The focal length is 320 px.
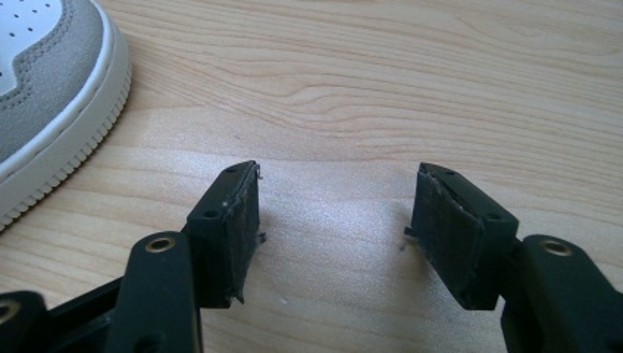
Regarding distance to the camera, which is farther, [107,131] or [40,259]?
[107,131]

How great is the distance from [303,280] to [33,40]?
11.7cm

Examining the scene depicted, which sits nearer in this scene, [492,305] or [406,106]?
[492,305]

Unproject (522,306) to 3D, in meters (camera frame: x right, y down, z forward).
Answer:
(0.042, 0.026, 0.063)

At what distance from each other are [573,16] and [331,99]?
0.463 ft

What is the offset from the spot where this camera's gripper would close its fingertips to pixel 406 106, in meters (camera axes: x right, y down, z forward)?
(0.031, -0.036, 0.022)

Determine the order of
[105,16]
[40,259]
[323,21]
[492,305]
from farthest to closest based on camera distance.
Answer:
[323,21], [105,16], [40,259], [492,305]

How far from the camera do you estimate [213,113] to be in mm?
131

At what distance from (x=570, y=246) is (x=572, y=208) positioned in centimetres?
6.5

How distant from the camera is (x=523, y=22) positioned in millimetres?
163

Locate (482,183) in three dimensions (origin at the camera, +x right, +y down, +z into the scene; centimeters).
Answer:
(6.3, 0.3, 11.6)

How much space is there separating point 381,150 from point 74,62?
11.3 centimetres

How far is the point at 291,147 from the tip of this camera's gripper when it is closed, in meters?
0.026

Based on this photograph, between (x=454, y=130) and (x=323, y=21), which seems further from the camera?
(x=323, y=21)

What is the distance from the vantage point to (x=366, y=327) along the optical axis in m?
0.093

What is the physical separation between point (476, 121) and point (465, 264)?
0.261 ft

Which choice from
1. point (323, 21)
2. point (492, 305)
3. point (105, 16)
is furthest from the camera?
point (323, 21)

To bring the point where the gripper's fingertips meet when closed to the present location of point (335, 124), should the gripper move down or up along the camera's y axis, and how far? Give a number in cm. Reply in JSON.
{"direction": "up", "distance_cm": 2.7}

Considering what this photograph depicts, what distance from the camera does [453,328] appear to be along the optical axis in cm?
9.3

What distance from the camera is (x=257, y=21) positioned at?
0.160 meters

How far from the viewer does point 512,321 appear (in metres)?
0.066

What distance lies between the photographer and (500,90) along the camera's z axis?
0.139 m

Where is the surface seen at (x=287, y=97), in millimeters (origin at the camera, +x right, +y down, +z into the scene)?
(-10, -33, 135)

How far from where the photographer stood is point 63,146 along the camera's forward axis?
0.108 metres

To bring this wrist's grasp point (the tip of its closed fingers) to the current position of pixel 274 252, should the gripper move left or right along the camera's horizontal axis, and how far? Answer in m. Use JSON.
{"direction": "left", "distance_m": 0.021}

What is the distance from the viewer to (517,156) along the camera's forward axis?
122mm

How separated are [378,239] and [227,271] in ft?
0.189
